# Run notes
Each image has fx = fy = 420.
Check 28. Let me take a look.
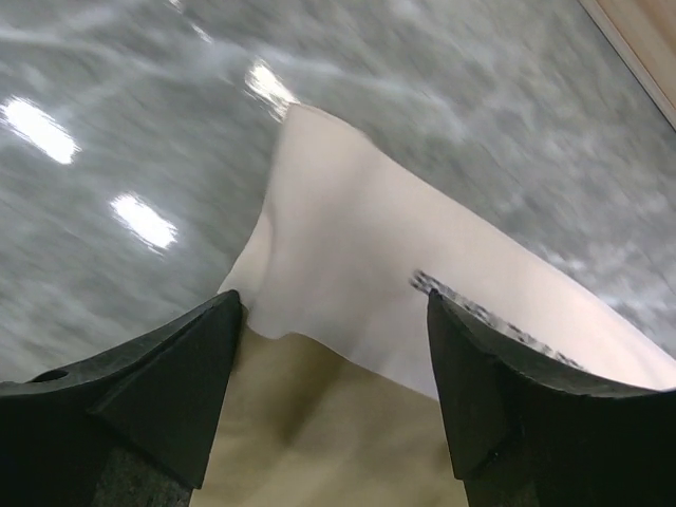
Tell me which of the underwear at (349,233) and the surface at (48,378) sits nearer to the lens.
The surface at (48,378) is nearer.
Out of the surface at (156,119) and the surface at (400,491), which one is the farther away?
The surface at (400,491), by depth.
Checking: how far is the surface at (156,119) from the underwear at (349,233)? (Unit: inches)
The distance is about 3.0 inches.
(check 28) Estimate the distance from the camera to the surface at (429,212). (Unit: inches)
I'd say 6.3 inches.
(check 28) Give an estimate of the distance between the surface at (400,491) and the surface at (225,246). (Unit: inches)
I'd say 5.2 inches.
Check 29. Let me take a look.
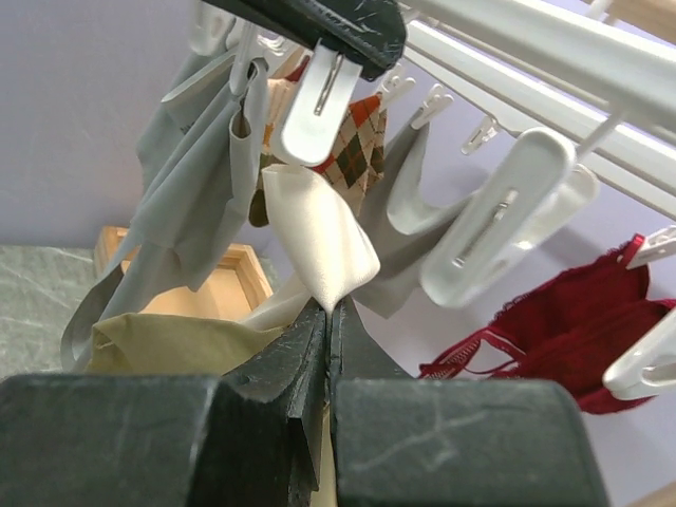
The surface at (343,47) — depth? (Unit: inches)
That's 4.8 inches.
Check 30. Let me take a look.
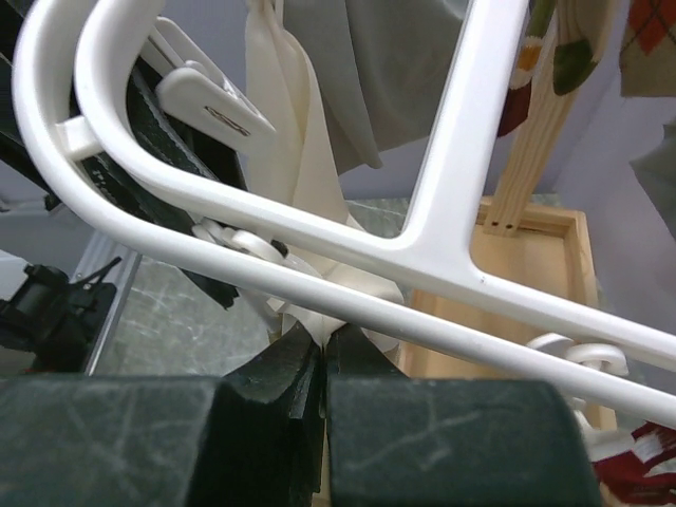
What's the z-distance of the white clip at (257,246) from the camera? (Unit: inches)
About 3.5 inches.
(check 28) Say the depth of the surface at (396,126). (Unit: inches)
The surface at (396,126) sits about 5.9 inches away.
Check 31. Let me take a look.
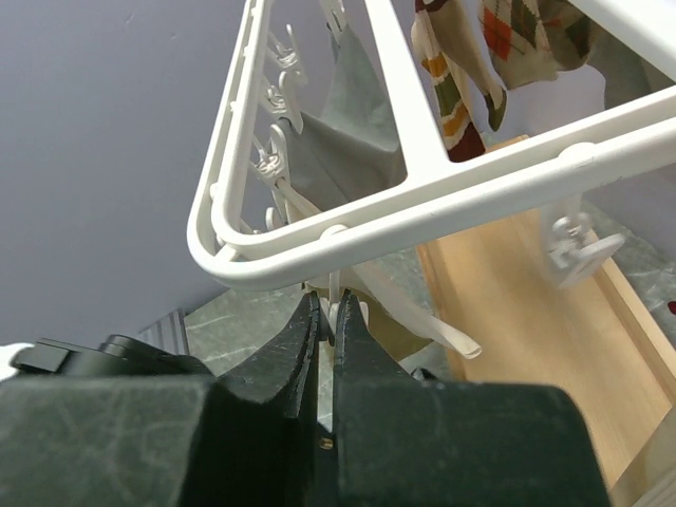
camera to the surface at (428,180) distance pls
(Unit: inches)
Depth: 5.0 inches.
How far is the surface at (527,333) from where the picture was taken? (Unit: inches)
21.9 inches.
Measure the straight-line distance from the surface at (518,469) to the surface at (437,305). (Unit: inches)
Around 23.5 inches, point to point.
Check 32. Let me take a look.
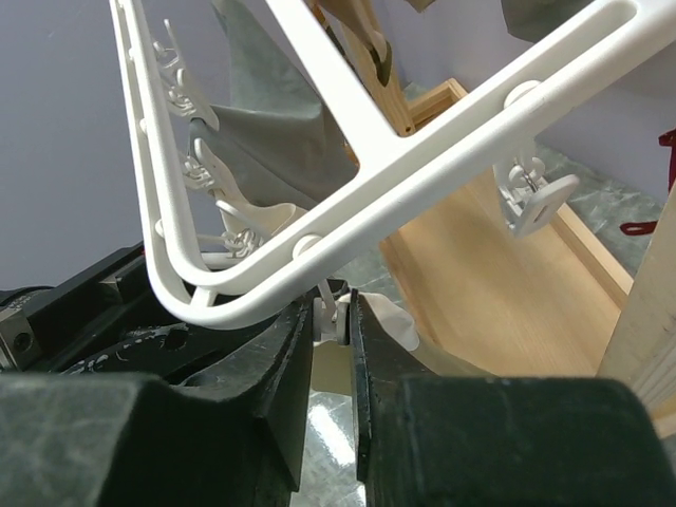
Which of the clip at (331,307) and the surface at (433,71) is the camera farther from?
The surface at (433,71) sits farther back.
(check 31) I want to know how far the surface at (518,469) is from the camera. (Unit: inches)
1.2 inches or so.
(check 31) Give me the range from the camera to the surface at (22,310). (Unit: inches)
It's about 27.6 inches away.
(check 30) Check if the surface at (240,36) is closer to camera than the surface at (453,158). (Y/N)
N
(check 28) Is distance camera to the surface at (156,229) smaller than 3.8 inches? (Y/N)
N
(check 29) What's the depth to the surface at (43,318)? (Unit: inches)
Around 19.0 inches.
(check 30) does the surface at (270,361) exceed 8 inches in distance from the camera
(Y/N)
N
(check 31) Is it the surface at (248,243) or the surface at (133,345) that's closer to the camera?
The surface at (248,243) is closer.
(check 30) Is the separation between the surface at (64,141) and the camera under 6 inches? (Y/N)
Y
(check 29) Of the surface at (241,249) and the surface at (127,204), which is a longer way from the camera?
Probably the surface at (241,249).
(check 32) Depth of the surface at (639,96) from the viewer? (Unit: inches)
Its depth is about 17.8 inches.
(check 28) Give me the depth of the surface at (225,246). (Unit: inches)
Roughly 5.9 inches.
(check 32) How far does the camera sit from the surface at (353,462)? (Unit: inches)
It's about 20.5 inches away.
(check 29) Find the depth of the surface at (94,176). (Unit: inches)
Around 21.3 inches.
